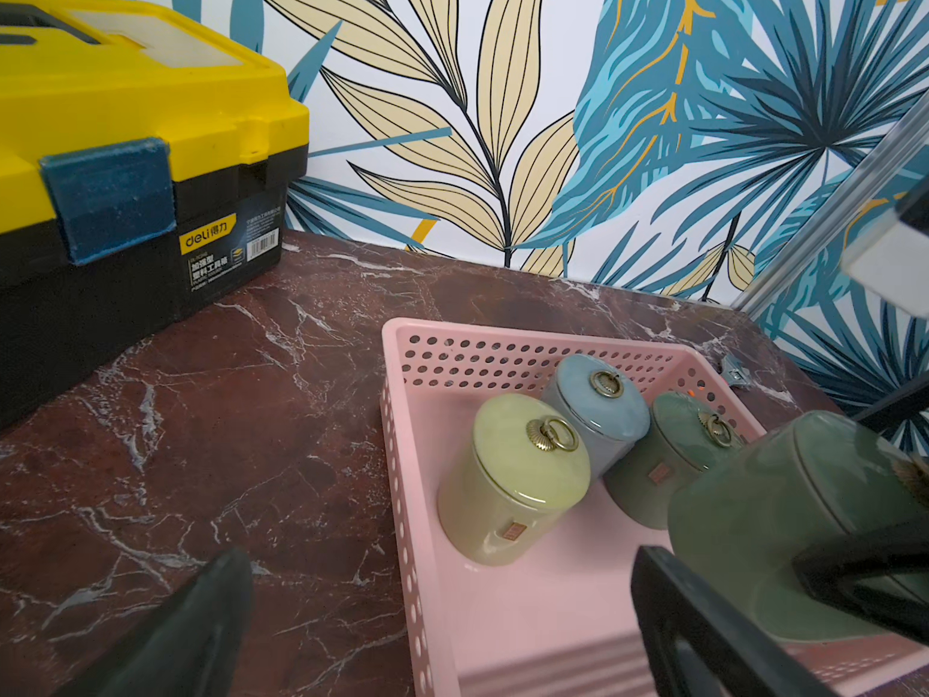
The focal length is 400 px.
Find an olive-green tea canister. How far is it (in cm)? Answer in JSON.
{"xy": [519, 478], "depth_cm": 23.5}
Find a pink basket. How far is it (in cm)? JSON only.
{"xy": [527, 628], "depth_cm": 26.5}
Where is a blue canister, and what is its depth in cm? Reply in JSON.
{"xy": [591, 393], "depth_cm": 30.3}
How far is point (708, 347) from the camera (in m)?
0.624
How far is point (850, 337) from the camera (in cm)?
66.5
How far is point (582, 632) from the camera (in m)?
0.274
